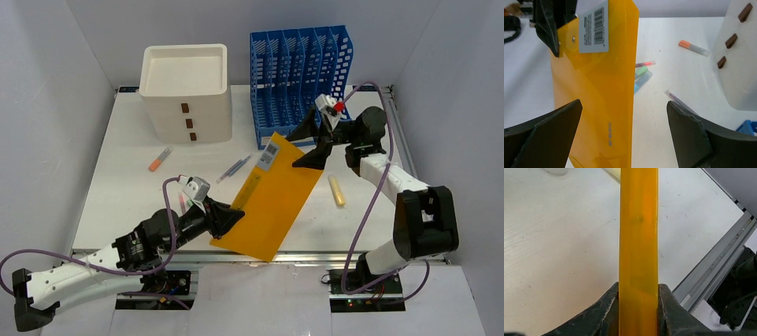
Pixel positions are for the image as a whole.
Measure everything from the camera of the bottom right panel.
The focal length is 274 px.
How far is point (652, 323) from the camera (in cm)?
10.4
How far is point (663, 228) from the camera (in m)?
0.51
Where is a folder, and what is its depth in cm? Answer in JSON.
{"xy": [639, 215], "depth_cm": 10.6}
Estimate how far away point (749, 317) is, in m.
0.51
